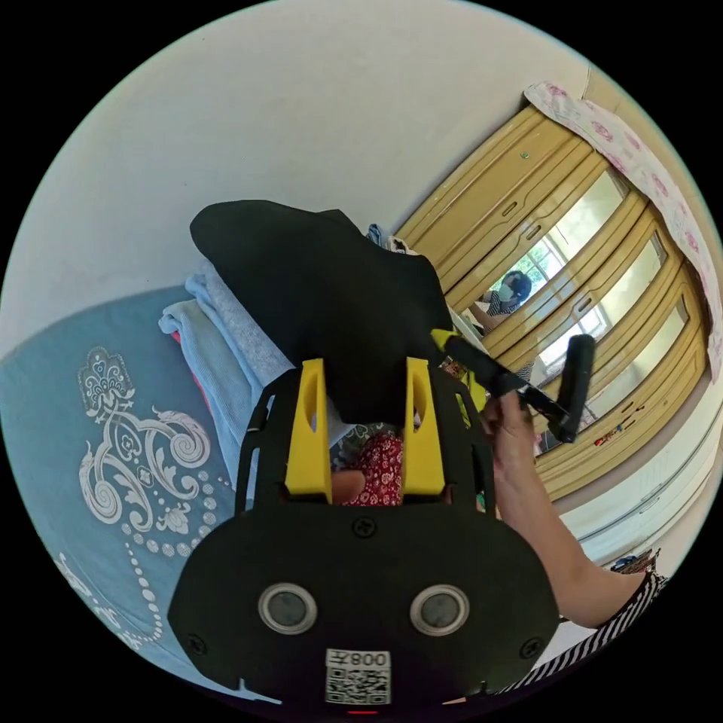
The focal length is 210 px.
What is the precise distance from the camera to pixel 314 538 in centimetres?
4.4

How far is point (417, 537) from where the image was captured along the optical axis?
0.044 meters
